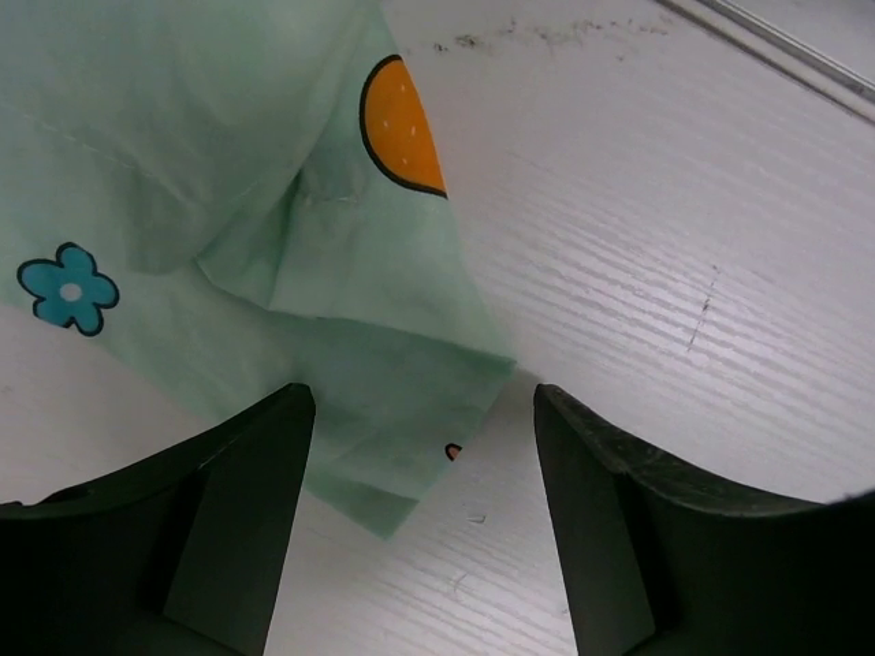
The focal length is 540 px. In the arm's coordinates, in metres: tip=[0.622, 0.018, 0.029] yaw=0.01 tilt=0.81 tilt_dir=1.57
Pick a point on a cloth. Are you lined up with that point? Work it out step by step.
Cloth: pixel (226, 208)
Where the gripper would land, going straight down: (420, 393)
Gap right in the image ≈ -0.042 m
Gap up in the image ≈ 0.047 m
Image right, in the arm's axes = (cos(yaw), sin(yaw)) = (cos(0.01), sin(0.01)) = (1.000, 0.010)
Image up, in the arm's axes = (-sin(yaw), cos(yaw)) = (-0.010, 1.000)
Move = gap right · image right + gap up · image up = -0.042 · (1.000, 0.010) + 0.047 · (-0.010, 1.000) = (-0.042, 0.047) m
New position = tip + move = (0.622, 0.018) + (-0.042, 0.047) = (0.580, 0.065) m
Length of the move = √((-0.042)² + 0.047²) = 0.063 m
Lined up (within 0.02 m)? 0.063 ≥ 0.02, so no
